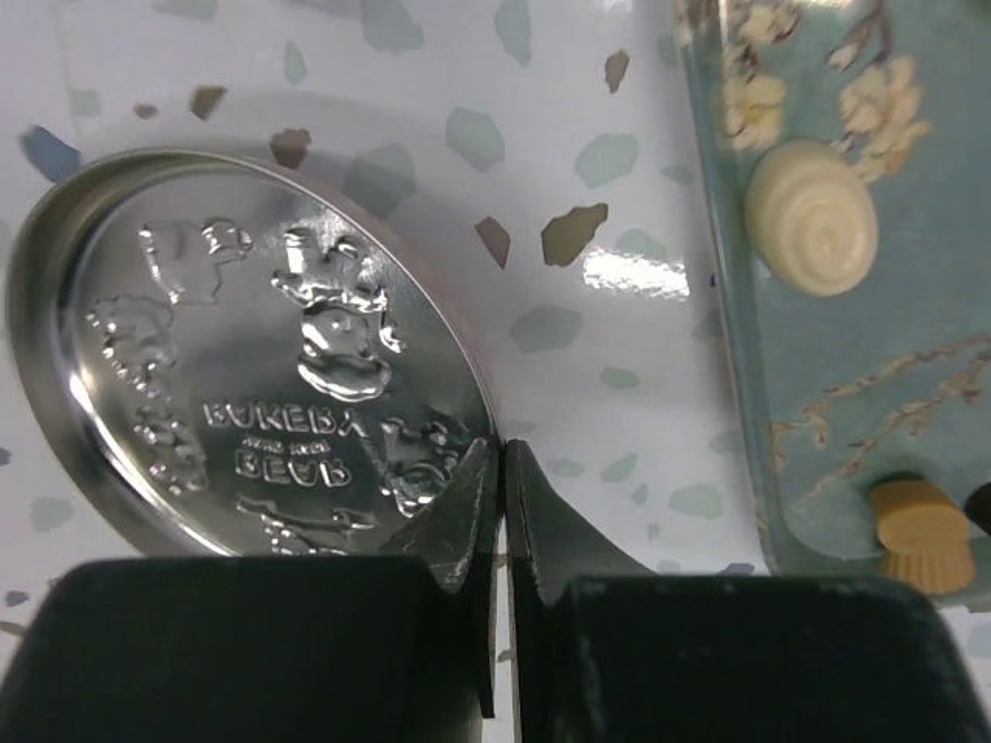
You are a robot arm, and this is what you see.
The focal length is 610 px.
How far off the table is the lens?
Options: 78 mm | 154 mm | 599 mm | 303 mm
154 mm
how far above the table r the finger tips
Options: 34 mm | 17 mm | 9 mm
34 mm
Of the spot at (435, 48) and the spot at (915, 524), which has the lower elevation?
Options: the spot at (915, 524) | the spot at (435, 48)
the spot at (435, 48)
